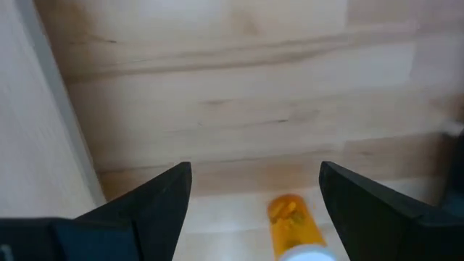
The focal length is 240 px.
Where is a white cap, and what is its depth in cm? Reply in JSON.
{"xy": [317, 250], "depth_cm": 16.1}
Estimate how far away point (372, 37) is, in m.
0.178
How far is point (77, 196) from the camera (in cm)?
16.8
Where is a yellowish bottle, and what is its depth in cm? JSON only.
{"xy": [299, 242], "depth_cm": 17.3}
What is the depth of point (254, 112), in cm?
19.3
